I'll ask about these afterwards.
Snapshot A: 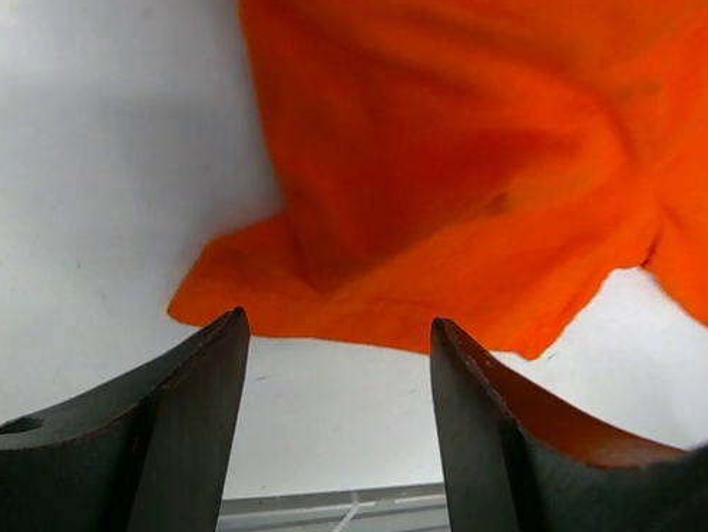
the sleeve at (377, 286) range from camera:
7.3 inches
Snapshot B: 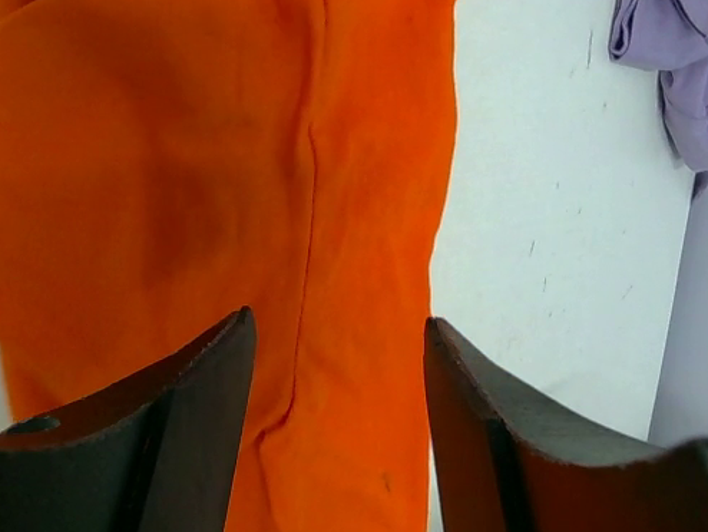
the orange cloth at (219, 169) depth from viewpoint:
7.9 inches
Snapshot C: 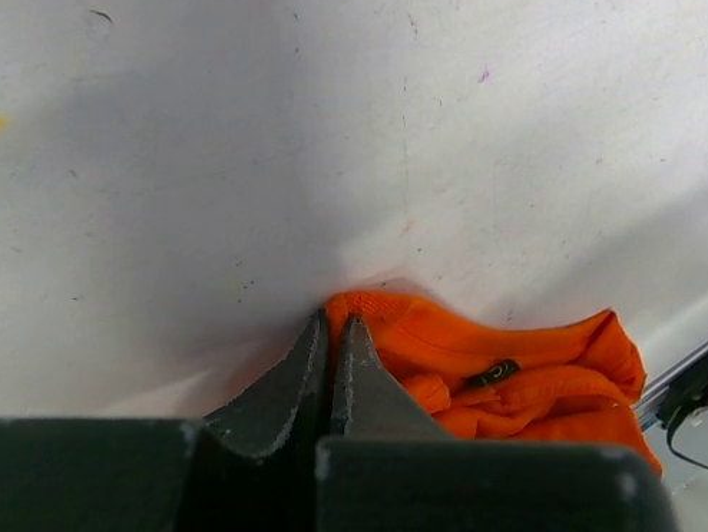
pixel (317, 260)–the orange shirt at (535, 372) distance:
5.5 inches
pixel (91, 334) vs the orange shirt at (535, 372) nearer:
pixel (91, 334)
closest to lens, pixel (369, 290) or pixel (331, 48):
pixel (331, 48)
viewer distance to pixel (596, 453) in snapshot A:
2.5 inches
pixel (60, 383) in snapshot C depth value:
4.6 inches
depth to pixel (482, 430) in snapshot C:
8.4 inches
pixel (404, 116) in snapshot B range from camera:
10.3 inches
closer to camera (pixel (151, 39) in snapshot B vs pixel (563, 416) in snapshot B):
pixel (563, 416) in snapshot B
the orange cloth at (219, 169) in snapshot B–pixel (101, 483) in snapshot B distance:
5.9 inches
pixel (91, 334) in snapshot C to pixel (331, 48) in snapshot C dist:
2.9 inches
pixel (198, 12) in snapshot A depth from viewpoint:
4.8 inches
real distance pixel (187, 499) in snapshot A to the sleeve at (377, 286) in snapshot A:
3.8 inches
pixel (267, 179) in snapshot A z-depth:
6.1 inches
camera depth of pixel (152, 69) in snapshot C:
3.5 inches
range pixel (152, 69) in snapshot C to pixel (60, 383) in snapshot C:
2.7 inches
